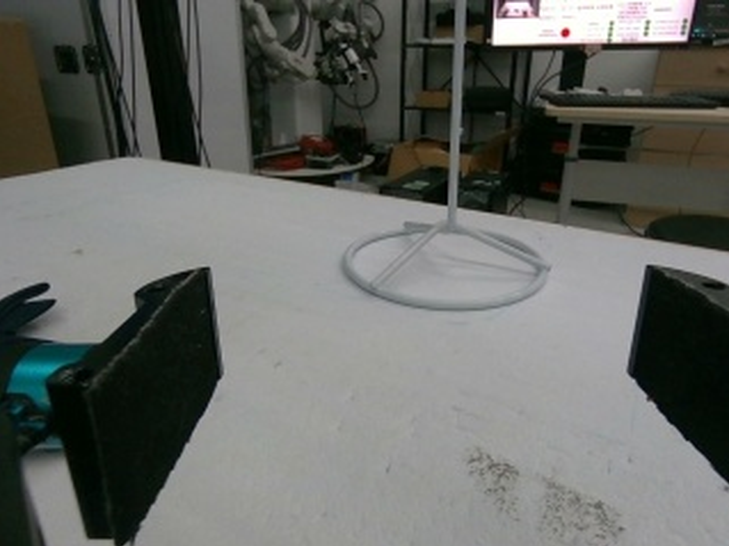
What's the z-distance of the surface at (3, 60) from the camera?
169.0 cm
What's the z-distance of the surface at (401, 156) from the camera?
280.1 cm
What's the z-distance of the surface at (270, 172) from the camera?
302.8 cm
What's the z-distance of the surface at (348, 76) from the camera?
294.4 cm
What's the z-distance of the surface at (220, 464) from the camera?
17.6 cm
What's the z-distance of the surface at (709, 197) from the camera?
164.4 cm
